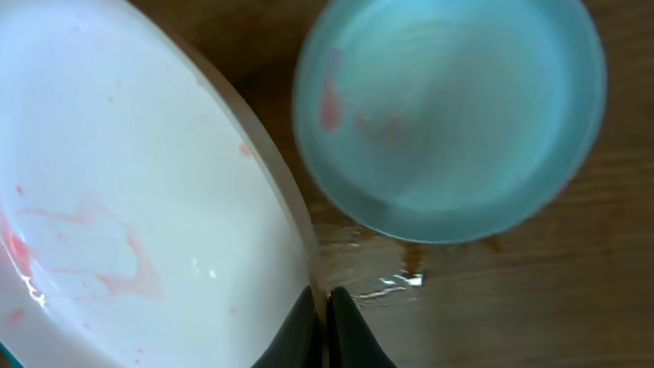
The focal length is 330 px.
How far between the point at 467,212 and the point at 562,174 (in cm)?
6.5

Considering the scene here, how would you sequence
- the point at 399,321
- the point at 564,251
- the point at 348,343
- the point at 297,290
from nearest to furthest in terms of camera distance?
the point at 348,343
the point at 297,290
the point at 564,251
the point at 399,321

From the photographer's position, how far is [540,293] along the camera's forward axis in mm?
252

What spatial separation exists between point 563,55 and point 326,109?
154 millimetres

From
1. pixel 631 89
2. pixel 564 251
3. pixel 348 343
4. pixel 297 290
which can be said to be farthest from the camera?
pixel 564 251

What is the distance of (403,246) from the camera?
267 millimetres

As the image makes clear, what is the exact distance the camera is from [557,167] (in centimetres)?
21.9

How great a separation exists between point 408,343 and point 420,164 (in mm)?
165

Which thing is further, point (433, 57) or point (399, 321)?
point (399, 321)

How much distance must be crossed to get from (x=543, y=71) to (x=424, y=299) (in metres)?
0.189

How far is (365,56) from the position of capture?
22.8 centimetres

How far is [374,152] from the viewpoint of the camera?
9.74 inches

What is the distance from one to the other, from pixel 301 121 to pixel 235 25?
85 mm

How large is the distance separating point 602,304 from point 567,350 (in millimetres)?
48

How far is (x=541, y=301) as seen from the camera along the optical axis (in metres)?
0.253

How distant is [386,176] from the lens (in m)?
0.250

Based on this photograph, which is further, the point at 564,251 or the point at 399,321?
the point at 399,321

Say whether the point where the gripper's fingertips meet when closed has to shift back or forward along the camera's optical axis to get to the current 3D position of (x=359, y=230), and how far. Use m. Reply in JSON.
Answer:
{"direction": "forward", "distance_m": 0.176}

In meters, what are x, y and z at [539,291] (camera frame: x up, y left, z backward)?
(-0.083, -0.164, -0.251)

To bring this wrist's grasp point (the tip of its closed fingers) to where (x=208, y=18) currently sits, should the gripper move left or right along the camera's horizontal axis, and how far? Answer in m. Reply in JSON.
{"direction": "left", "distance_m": 0.086}

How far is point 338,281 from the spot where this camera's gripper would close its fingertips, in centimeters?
20.3

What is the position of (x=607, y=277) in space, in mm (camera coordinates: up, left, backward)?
(-68, -204, -237)

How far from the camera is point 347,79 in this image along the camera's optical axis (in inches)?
9.27

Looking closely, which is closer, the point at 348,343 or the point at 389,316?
the point at 348,343

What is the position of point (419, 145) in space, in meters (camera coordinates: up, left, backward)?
(0.027, -0.069, -0.238)

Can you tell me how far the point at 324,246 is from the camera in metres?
0.283

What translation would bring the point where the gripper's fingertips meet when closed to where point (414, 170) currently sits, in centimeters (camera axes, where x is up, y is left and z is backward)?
(4.4, -6.7, -15.0)
